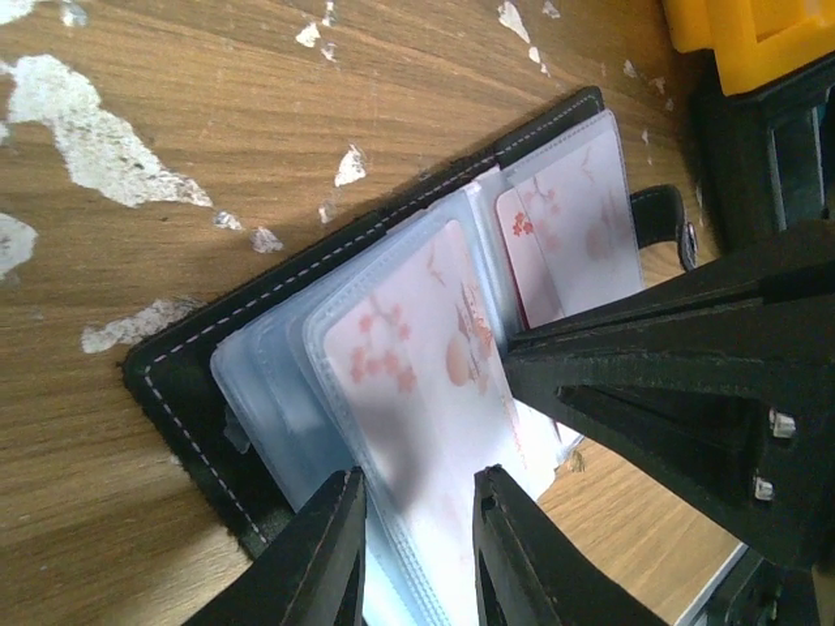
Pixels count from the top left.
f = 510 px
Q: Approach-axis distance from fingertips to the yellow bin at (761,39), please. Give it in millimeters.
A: approx. 117 millimeters
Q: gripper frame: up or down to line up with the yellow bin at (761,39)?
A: up
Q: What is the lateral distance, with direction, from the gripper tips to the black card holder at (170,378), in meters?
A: left: 0.042 meters
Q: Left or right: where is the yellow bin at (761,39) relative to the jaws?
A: right
